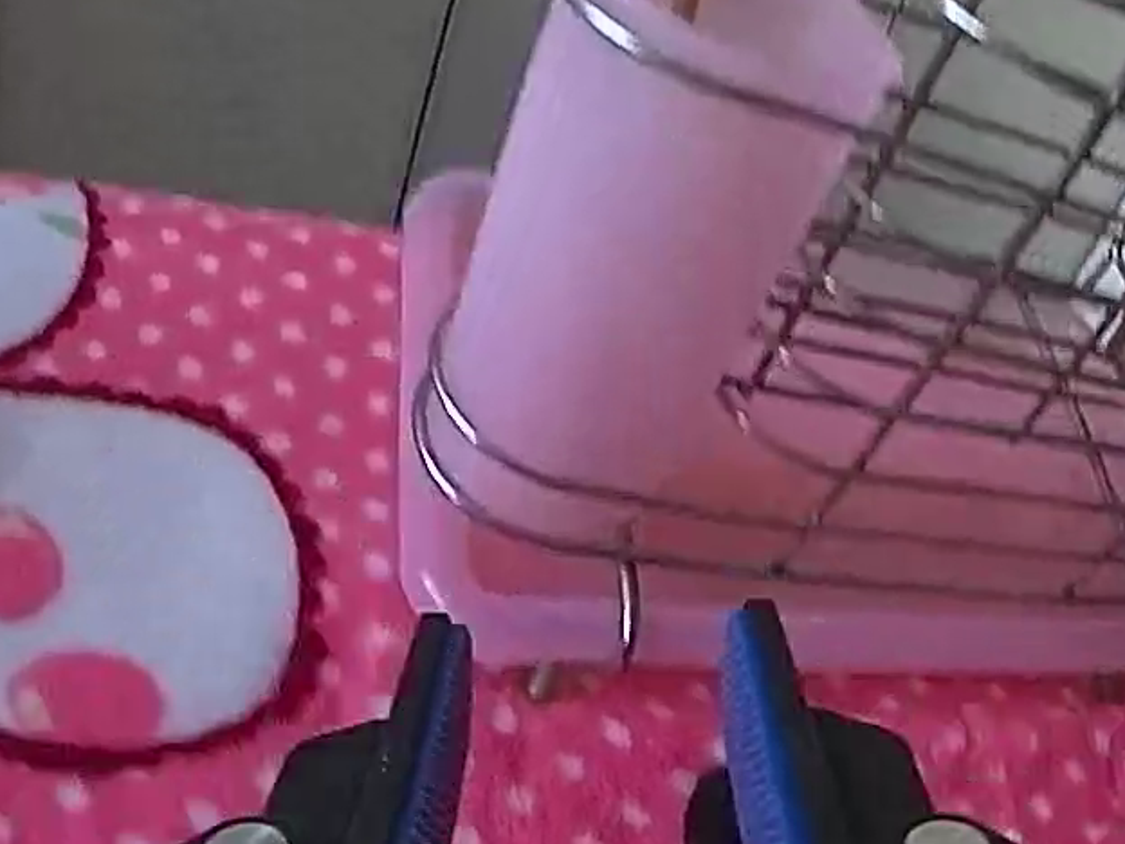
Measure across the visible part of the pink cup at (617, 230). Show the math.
Physical size ≈ 5.5 cm
Edge pixels: (490, 189), (775, 282)
Size in pixels = √((775 − 490)² + (282 − 189)²) = 300 px
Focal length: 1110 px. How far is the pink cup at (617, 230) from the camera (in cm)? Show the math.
Distance = focal length × physical size ÷ size in pixels = 1110 × 5.5 ÷ 300 = 20.4 cm
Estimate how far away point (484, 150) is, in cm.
99.1
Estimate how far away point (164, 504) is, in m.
0.265
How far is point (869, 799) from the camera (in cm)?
8.7
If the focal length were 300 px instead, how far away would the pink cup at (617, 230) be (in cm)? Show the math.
Distance = focal length × physical size ÷ size in pixels = 300 × 5.5 ÷ 300 = 5.5 cm
